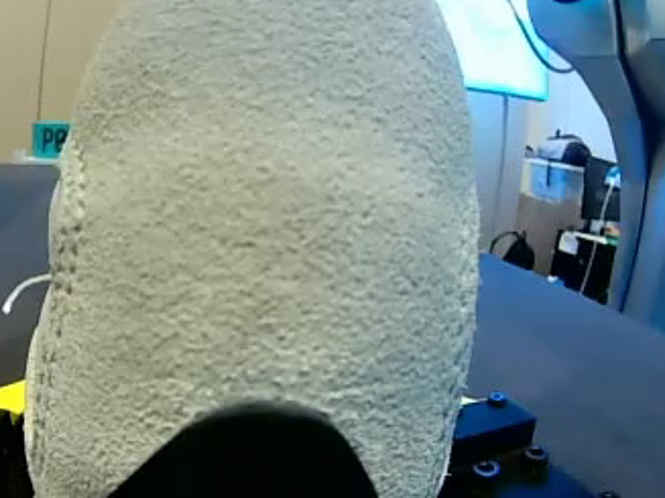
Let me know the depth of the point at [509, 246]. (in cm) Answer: 270.6 centimetres
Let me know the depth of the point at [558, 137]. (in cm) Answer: 271.2 centimetres
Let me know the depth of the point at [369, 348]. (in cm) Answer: 5.0 centimetres
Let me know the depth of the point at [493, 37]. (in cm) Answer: 171.9 centimetres
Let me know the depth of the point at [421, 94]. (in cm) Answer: 5.4 centimetres
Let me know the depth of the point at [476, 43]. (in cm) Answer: 174.4 centimetres
